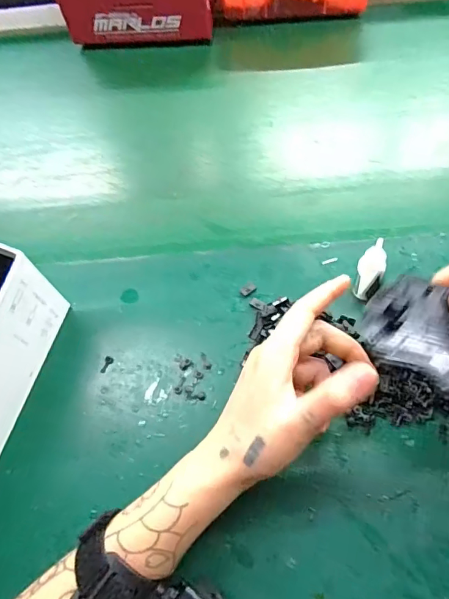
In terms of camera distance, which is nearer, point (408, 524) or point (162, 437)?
point (408, 524)

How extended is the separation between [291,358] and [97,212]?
301 mm

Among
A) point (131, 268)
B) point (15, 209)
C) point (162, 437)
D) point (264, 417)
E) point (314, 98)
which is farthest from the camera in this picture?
point (314, 98)

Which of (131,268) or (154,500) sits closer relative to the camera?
(154,500)

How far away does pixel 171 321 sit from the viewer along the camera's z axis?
1.334 ft

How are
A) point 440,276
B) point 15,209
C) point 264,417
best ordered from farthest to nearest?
point 15,209, point 440,276, point 264,417

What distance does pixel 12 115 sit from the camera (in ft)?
1.871

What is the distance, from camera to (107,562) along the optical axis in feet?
0.890

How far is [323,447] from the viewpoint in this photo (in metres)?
0.342

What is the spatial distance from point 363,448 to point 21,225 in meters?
0.392

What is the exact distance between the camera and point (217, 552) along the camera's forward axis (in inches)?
12.25

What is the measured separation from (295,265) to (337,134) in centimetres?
18.9

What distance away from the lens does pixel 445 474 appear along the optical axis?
12.63 inches

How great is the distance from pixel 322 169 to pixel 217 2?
1.031 feet

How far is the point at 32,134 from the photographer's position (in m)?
0.554

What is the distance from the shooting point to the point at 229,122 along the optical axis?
0.538m

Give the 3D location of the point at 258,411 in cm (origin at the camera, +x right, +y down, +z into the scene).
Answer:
(2.1, 6.8, 27.7)

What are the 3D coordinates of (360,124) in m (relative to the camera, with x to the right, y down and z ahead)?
(0.157, -0.200, 0.509)

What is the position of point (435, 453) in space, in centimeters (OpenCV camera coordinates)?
(15.9, 11.6, 32.8)

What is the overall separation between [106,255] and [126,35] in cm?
33.4

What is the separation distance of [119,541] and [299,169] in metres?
0.379

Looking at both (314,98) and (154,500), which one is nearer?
(154,500)

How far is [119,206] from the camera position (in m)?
0.497
